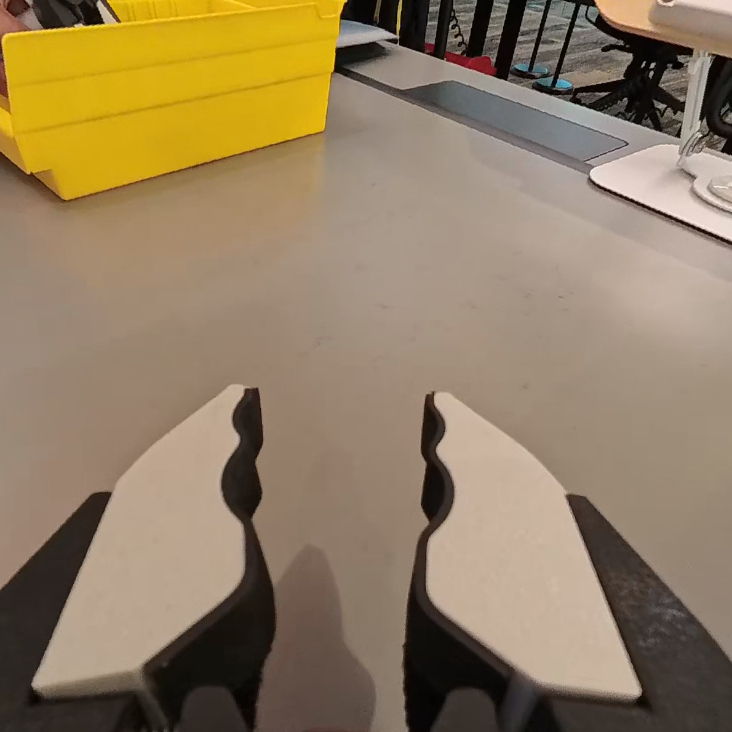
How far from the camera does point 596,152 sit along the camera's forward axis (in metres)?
0.55

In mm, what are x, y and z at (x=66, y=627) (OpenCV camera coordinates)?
(-40, 35, 60)

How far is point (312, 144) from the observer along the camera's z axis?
0.51m

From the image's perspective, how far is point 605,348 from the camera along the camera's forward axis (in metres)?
0.30

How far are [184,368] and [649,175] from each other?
467 mm

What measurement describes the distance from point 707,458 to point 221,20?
1.406ft

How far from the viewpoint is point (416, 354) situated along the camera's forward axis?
28.6cm

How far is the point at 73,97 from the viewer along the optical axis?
1.152 feet

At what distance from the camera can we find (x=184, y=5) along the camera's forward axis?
56.8cm

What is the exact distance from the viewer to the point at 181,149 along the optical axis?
0.43 m

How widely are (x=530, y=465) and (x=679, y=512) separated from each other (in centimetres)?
16.6

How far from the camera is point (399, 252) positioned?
1.221 ft

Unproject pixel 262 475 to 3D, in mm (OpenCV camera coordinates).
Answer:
(-46, 50, 214)

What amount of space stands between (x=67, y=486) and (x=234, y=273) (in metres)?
0.18

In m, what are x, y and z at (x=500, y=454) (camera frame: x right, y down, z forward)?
(0.027, 0.019, 0.101)

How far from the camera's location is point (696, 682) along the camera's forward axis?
0.193ft
